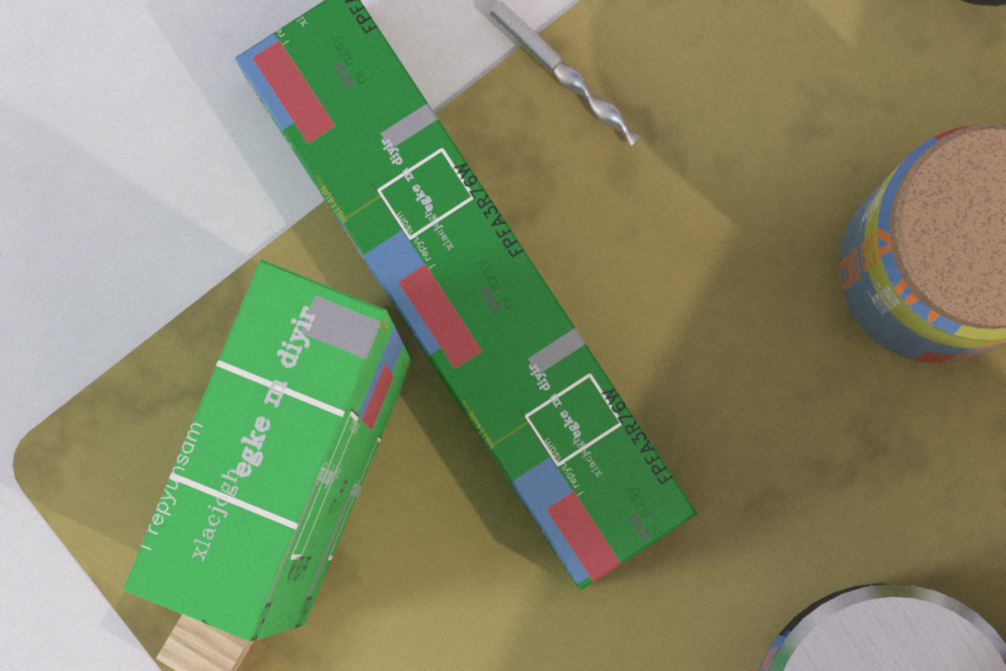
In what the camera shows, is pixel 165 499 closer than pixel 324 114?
Yes

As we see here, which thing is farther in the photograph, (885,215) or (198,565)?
(885,215)

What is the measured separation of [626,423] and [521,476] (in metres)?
0.037

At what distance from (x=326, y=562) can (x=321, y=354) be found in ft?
0.581

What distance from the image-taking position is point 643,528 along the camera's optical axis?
846 mm

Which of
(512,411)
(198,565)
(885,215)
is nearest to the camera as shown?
(198,565)

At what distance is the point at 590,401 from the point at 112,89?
19.4cm

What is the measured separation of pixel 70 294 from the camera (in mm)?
891

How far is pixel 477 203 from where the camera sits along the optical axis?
33.64 inches

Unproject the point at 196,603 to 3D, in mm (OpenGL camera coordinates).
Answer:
(-79, -69, -695)

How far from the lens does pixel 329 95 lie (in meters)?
0.857

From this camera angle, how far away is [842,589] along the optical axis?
875 millimetres

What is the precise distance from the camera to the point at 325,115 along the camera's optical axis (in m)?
0.857

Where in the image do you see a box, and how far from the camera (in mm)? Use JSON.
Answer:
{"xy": [273, 458], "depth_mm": 698}

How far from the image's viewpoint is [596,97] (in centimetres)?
89.1

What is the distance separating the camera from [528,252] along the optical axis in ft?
2.921

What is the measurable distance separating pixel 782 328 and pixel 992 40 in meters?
0.119

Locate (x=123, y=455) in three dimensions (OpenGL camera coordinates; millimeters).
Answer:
(-124, -39, -885)
